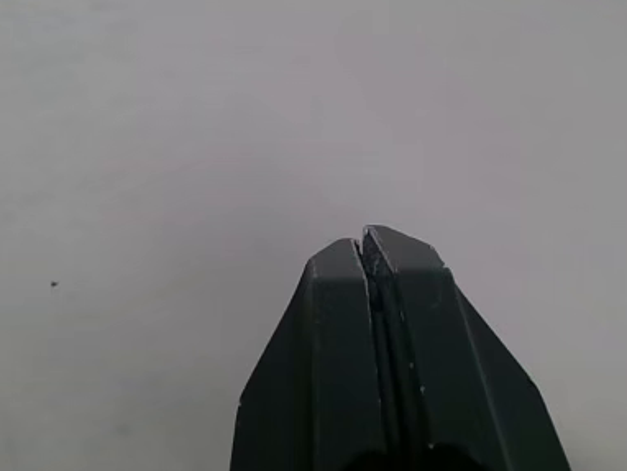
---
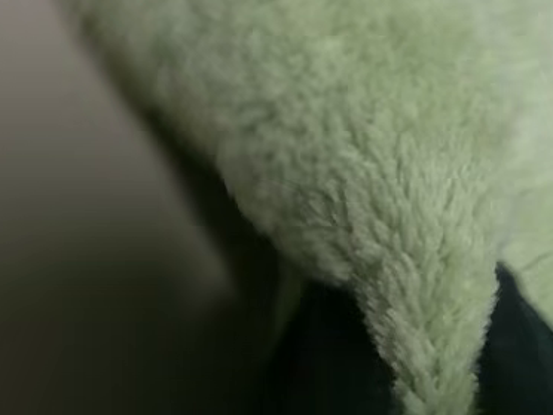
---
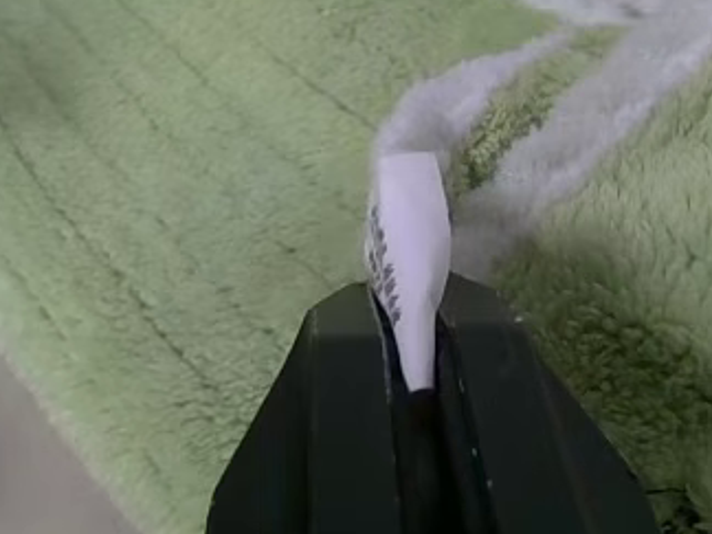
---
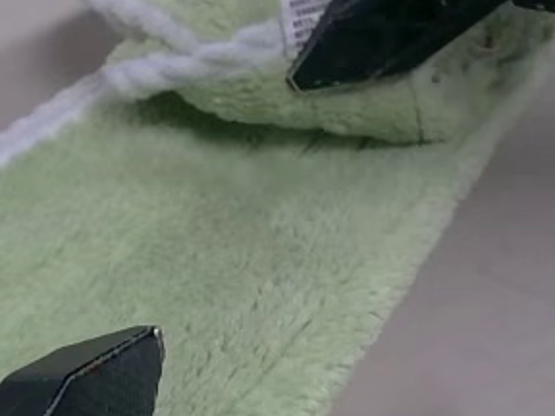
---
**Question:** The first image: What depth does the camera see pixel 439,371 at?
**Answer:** 2.5 inches.

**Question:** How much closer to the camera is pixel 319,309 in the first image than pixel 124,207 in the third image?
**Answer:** 3.1 inches.

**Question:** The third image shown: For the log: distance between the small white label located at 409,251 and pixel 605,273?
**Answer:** 1.1 inches.

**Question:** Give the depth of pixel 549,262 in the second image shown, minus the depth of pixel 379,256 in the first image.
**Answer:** 1.2 inches.

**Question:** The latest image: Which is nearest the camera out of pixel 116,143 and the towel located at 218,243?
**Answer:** The towel located at 218,243.

